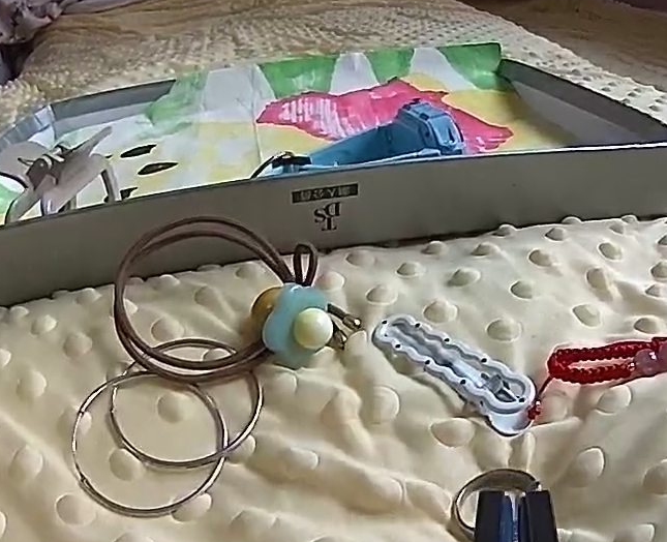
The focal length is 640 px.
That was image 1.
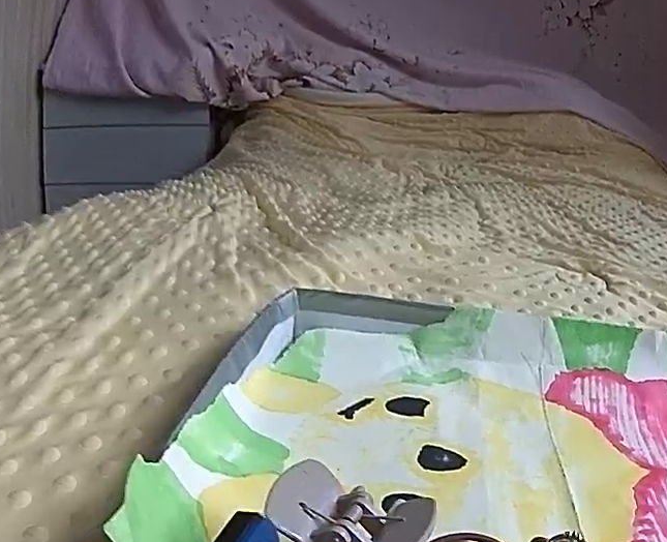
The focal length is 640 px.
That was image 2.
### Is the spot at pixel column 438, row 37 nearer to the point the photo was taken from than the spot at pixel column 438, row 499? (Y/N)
N

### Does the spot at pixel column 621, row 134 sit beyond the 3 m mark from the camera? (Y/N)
N

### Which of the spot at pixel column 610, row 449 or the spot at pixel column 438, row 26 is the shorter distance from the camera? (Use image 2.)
the spot at pixel column 610, row 449

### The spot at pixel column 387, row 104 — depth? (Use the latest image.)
approx. 1.290 m

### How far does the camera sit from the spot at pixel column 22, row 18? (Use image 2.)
approx. 1.199 m

